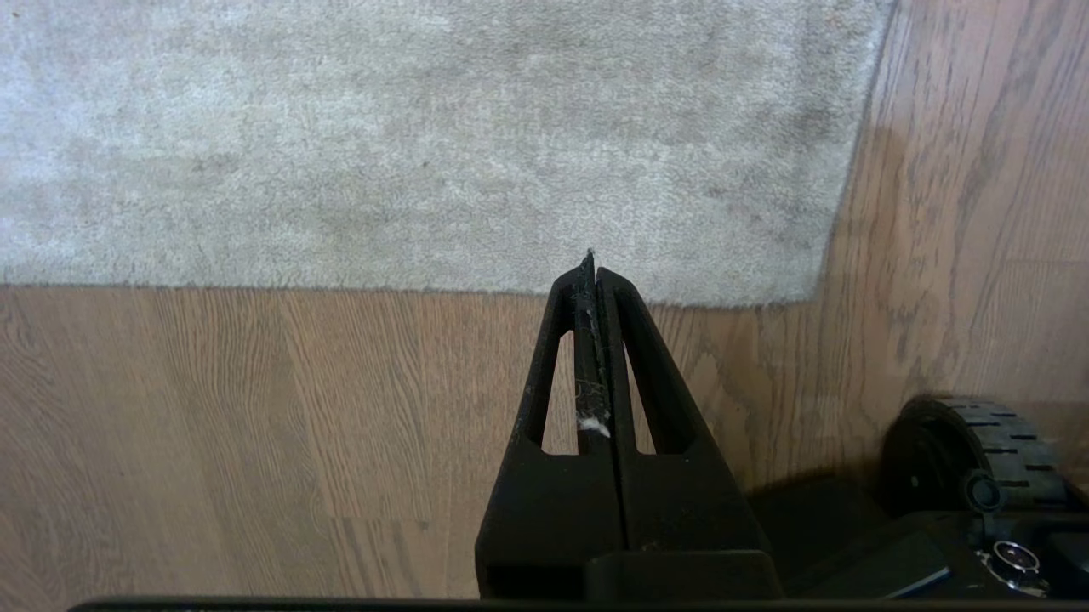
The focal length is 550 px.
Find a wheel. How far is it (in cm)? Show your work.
Location: (955, 436)
Edges: (882, 458), (1051, 450)
Size in the image = √((1051 − 882)² + (458 − 450)²) = 169 px
Real size ≈ 13.7 cm
Distance = focal length × real size ÷ size in the image = 550 × 13.7 ÷ 169 = 44.6 cm
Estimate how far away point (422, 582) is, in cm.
64.8
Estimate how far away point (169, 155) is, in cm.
44.9
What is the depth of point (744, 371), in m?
0.519
